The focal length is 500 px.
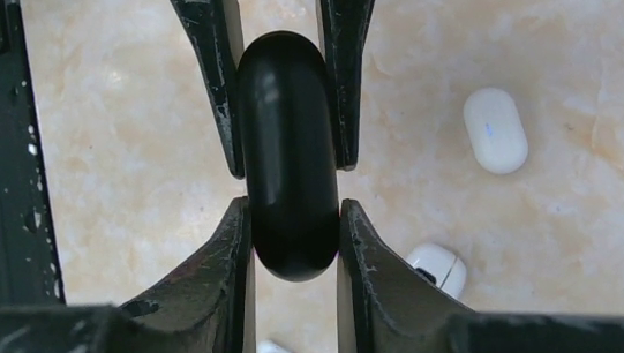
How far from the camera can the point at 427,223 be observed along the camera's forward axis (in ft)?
1.299

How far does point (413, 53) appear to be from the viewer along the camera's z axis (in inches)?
16.08

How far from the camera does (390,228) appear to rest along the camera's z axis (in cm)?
39.9

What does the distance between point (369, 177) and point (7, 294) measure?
0.327 meters

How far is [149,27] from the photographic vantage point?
0.444m

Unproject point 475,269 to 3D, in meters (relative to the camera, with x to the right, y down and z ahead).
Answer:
(0.126, 0.071, 0.388)

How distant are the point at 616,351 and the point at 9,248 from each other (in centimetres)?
50.0

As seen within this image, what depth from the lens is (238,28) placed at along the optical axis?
148mm

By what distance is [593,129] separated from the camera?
1.259ft

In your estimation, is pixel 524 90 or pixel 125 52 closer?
pixel 524 90

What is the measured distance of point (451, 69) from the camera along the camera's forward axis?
0.403m

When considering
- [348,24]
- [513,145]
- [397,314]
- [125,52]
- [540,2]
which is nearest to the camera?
[397,314]

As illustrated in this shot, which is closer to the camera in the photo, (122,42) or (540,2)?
(540,2)

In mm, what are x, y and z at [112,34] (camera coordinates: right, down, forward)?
(-182, -130, 448)

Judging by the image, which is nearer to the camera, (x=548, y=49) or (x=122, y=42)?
(x=548, y=49)

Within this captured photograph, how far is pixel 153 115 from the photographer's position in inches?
17.15

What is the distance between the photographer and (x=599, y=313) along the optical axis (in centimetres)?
37.4

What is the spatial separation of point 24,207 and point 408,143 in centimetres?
33.9

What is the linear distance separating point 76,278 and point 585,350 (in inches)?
18.17

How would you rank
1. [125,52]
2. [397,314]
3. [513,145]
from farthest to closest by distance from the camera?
[125,52], [513,145], [397,314]

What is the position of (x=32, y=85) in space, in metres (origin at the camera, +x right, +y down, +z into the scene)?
(-0.257, -0.084, 0.454)

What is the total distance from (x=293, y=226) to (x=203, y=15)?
56 millimetres

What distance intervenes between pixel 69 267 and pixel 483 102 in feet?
1.212
